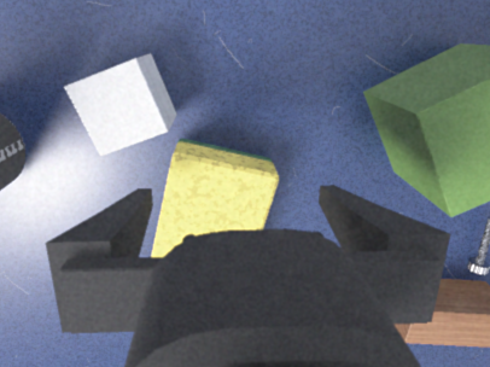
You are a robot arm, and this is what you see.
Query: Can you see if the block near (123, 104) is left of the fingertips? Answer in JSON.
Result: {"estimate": true}
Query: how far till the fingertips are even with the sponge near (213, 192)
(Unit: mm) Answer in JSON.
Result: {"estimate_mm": 20}
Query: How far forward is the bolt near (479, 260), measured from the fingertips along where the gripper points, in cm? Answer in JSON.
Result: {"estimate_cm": 4.0}
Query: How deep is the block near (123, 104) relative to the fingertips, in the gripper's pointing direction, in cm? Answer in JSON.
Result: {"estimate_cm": 1.0}
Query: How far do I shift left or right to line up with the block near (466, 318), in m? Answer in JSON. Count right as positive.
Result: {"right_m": 0.146}
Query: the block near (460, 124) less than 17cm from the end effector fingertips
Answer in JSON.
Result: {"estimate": true}
